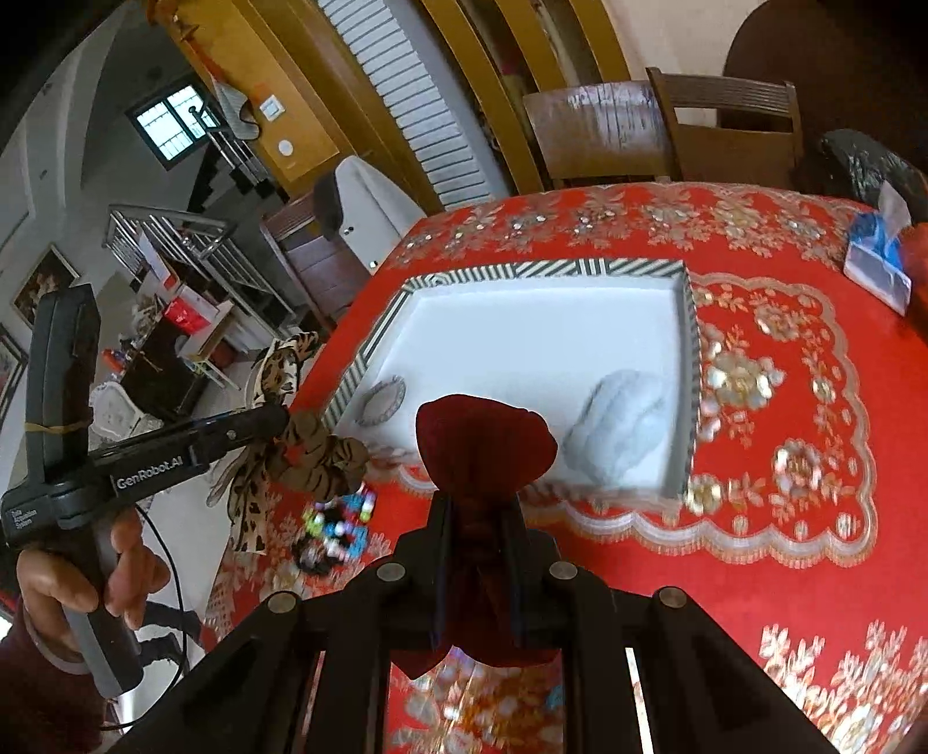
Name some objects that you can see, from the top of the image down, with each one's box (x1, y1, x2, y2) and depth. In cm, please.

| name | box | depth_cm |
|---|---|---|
| wooden chair | [523, 81, 674, 186] | 64.1 |
| wooden chair | [260, 194, 371, 333] | 97.9 |
| white tray | [324, 259, 701, 497] | 33.3 |
| leopard print scarf | [208, 333, 369, 553] | 19.4 |
| light blue fluffy scrunchie | [563, 369, 674, 488] | 21.1 |

